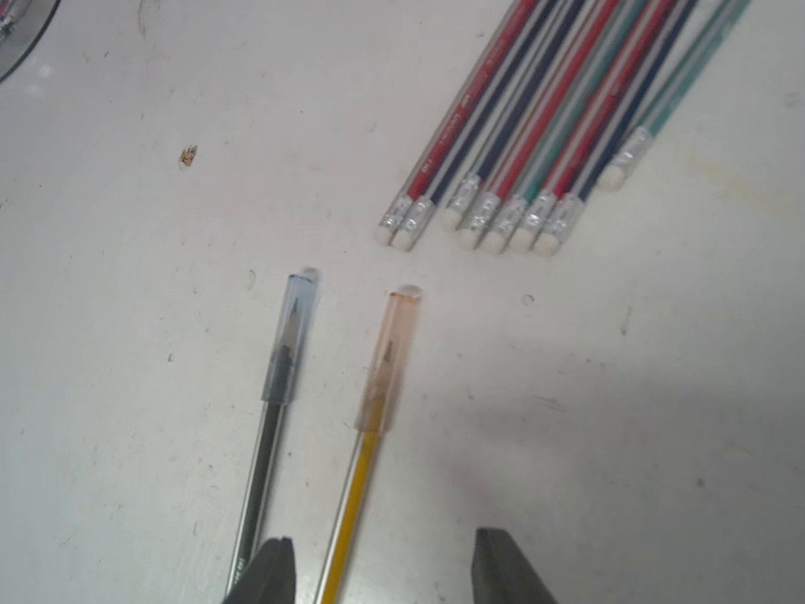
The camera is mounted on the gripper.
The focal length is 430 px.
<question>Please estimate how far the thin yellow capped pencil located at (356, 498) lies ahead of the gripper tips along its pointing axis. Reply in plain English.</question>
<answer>The forward distance from the fingertips along the approach axis to the thin yellow capped pencil located at (356, 498) is 44 mm.</answer>
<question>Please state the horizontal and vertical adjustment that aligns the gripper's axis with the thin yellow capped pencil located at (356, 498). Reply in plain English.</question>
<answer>The sideways and vertical offset from the gripper's axis to the thin yellow capped pencil located at (356, 498) is 2 mm to the left and 31 mm down.</answer>
